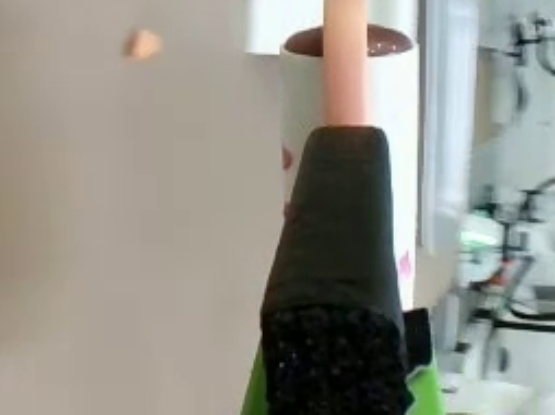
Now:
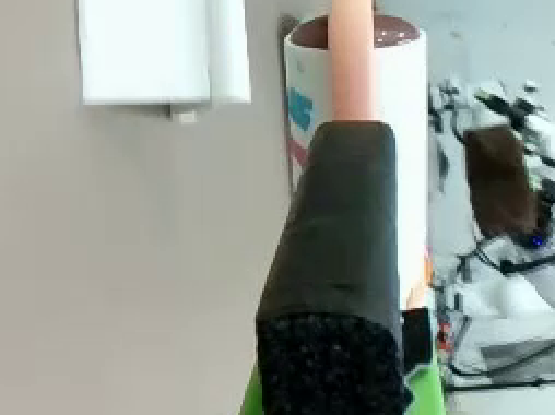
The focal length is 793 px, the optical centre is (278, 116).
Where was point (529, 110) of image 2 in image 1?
out of view
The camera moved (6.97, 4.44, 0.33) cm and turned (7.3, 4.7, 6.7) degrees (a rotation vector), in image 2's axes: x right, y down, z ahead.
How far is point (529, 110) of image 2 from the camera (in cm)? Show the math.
Match in image 1: out of view, so can't triangulate
Estimated depth ≈ 223.6 cm
